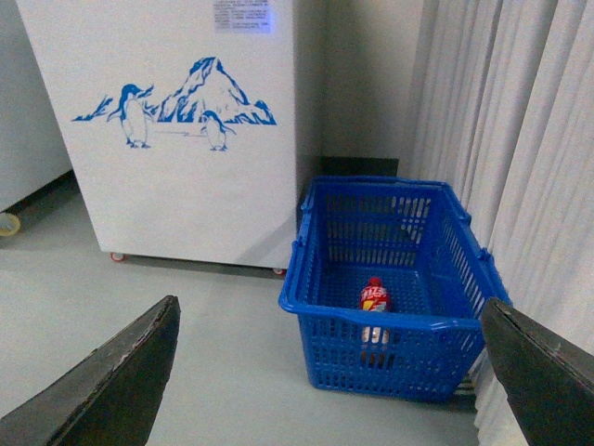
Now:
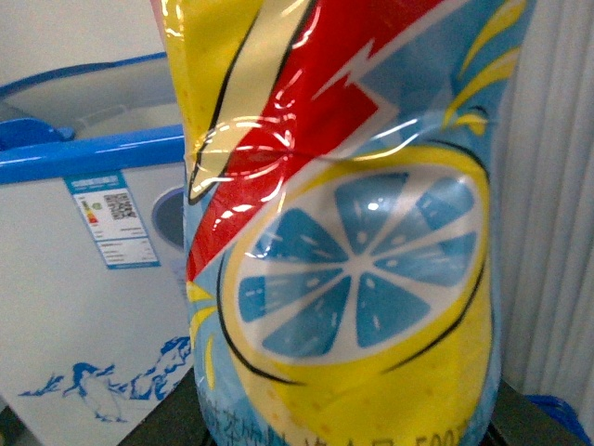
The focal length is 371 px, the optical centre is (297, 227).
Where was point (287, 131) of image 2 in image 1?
out of view
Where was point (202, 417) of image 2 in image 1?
on the gripper
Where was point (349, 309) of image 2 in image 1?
out of view
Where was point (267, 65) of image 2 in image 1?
out of view
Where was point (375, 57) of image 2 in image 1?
out of view
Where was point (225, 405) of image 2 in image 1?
moved
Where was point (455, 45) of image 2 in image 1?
out of view
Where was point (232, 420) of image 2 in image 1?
moved
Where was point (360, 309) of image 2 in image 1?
out of view
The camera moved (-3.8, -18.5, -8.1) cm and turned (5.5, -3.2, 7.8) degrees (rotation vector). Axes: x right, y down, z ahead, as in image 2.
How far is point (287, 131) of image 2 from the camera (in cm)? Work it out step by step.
Same point in image 1: out of view, so can't triangulate
Depth ≈ 6.3 cm
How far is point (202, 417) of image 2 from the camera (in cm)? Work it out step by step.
Same point in image 1: it moves with the camera, so can't triangulate
Depth ≈ 6.2 cm
